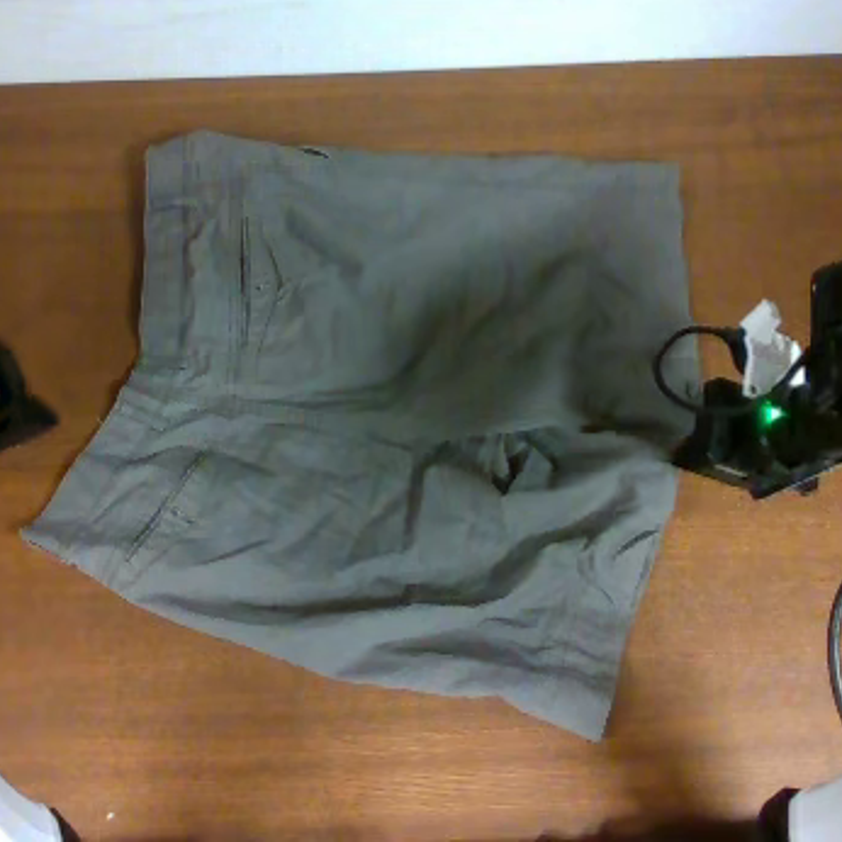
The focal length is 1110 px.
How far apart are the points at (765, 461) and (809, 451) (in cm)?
3.9
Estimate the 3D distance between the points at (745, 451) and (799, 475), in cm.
5.5
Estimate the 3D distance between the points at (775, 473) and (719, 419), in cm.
5.7
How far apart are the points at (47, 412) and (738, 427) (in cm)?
54.1
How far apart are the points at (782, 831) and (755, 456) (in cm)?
25.4
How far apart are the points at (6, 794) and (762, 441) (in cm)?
55.0
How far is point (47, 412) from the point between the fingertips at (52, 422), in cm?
1.4
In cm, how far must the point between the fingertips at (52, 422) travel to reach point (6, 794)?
34.3
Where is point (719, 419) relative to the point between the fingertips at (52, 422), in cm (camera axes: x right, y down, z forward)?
51.7, -0.4, -10.8
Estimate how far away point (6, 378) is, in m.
0.811
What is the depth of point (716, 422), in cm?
80.6
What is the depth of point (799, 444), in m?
0.765
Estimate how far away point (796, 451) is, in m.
0.771
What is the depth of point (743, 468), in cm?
80.7
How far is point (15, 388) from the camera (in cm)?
81.0
